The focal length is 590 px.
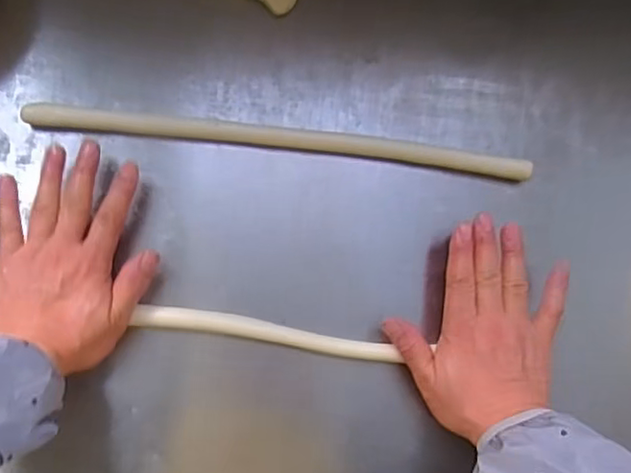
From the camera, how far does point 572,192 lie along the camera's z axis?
545 mm

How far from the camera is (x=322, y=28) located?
1.706 feet

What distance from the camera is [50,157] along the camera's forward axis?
45.8 centimetres

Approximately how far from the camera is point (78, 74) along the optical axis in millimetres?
499

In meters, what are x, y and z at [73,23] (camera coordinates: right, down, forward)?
(-0.207, -0.177, 0.507)

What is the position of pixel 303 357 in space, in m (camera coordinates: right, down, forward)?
(-0.014, 0.115, 0.537)

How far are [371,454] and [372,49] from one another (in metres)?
0.356

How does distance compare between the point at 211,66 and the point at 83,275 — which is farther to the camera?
the point at 211,66

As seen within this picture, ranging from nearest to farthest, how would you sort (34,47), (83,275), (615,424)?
(83,275), (34,47), (615,424)

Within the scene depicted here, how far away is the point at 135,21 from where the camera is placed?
0.509 m

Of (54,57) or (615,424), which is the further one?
(615,424)

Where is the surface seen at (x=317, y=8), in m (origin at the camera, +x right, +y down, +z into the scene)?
(-0.002, -0.186, 0.518)

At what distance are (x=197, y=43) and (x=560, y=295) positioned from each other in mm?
362

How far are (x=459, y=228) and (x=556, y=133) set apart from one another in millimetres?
131

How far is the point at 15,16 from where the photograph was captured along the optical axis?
0.498 meters

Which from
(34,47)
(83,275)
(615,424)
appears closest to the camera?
(83,275)

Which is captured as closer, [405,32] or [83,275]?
[83,275]

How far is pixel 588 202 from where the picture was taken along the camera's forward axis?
549 mm

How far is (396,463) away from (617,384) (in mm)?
221

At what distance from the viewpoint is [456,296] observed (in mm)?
481

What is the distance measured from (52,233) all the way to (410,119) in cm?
31.0

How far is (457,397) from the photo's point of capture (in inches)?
18.26

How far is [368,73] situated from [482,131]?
110 mm
